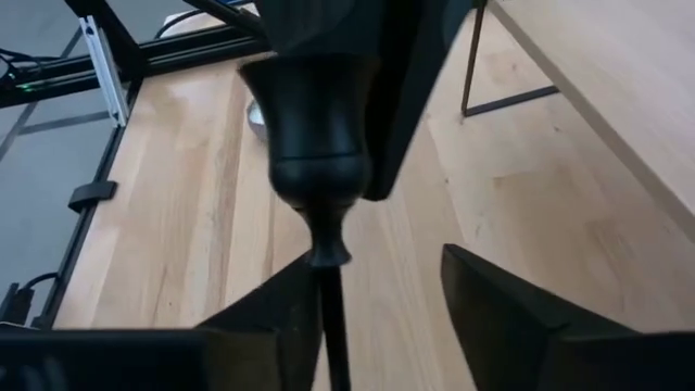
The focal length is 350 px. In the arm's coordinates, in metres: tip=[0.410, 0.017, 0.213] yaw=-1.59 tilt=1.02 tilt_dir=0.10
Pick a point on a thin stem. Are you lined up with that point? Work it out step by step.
Thin stem: at (329, 315)
Spot straight below the gripper: (383, 256)
Gap right in the picture ≈ -0.014 m
Gap up in the picture ≈ -0.022 m
Picture right, in the arm's axes = (cos(yaw), sin(yaw)) = (cos(-1.59), sin(-1.59)) = (-0.019, -1.000)
Picture up, in the arm's axes = (-sin(yaw), cos(yaw)) = (1.000, -0.019)
Move = gap right × picture right + gap up × picture up = -0.014 × (-0.019, -1.000) + (-0.022) × (1.000, -0.019) = (-0.022, 0.014) m
New position = tip + move = (0.410, 0.017) + (-0.022, 0.014) = (0.388, 0.031) m
Length of the move = √((-0.022)² + 0.014²) = 0.026 m
Lined up (within 0.02 m)? 0.026 ≥ 0.02, so no
